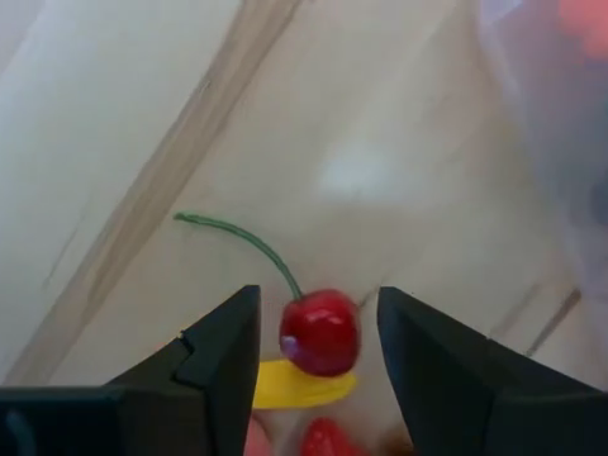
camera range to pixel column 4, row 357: 12 centimetres.
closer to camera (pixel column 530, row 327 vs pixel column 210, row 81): Pixel column 210, row 81.
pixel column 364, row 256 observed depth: 12 centimetres.
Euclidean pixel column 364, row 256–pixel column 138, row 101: 8 centimetres.
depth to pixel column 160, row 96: 11 centimetres.
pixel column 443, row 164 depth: 12 centimetres.
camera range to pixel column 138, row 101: 11 centimetres.
